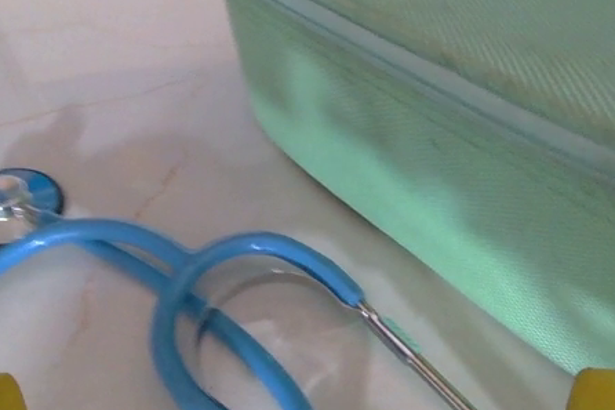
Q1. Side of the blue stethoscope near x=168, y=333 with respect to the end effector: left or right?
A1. Left

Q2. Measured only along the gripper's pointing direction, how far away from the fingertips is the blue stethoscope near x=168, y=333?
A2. About 2.8in

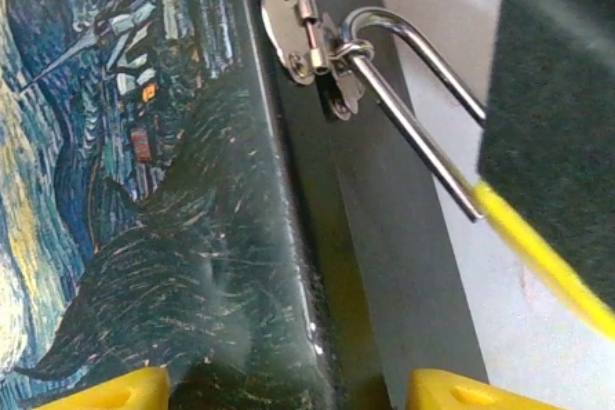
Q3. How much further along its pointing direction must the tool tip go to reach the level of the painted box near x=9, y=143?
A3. About 2.2in

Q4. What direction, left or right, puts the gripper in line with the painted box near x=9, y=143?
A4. Left

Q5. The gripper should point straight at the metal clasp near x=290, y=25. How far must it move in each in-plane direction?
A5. Left by 0.0in, up by 2.3in

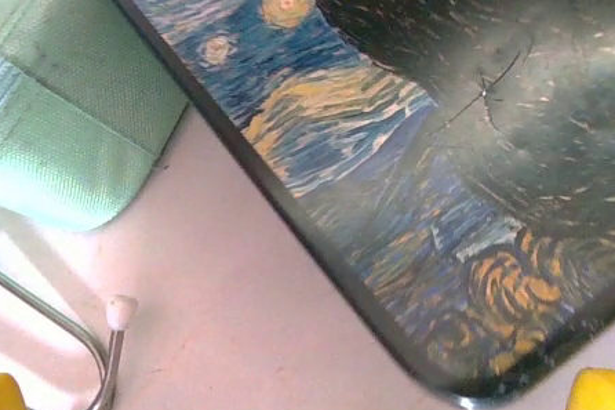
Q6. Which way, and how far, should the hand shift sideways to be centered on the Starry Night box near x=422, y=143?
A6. Right by 1.0in

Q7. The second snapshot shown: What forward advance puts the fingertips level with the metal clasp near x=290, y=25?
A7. About 1.2in

